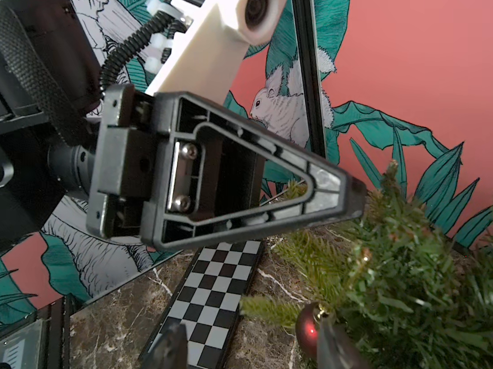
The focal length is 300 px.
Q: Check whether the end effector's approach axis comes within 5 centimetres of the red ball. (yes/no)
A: no
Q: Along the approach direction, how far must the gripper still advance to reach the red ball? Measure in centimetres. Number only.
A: 5.3
